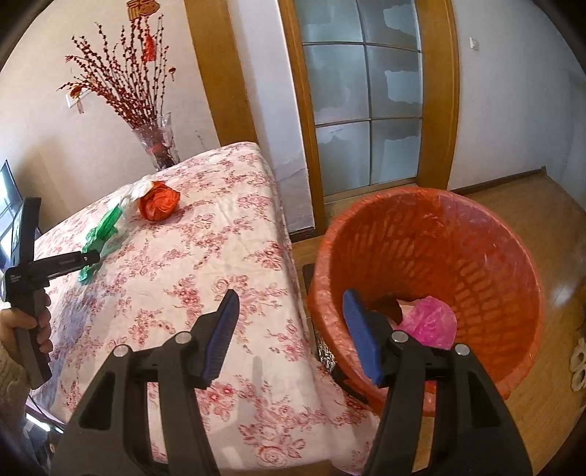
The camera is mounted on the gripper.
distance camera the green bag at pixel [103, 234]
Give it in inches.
10.4 inches.
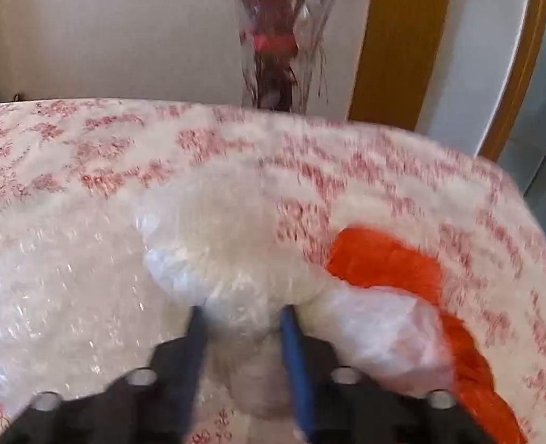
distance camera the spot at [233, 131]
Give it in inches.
10.8 inches.
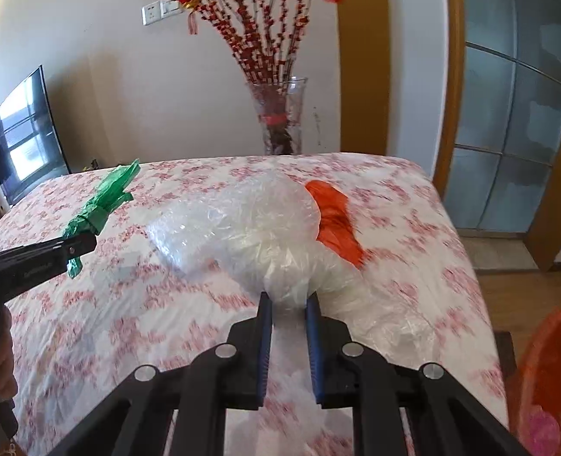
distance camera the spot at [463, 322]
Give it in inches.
7.5 inches.
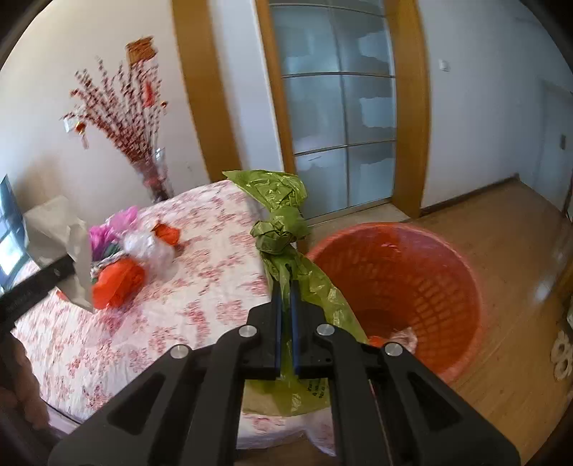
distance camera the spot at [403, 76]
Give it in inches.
41.8 inches.
